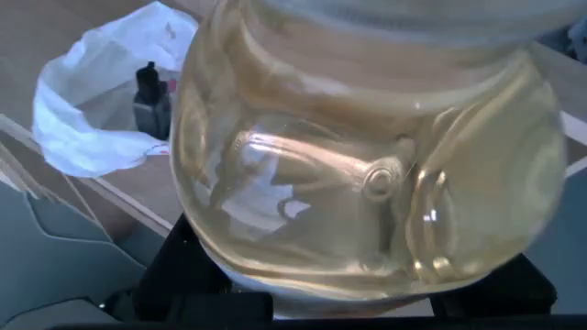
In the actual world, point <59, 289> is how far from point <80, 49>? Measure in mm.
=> 845 mm.
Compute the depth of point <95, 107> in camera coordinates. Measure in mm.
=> 534 mm.
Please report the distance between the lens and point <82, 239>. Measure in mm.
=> 1060 mm.
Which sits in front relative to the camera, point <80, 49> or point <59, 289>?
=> Point <80, 49>.
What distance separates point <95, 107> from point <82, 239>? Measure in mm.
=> 762 mm.
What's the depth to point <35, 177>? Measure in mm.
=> 1001 mm.
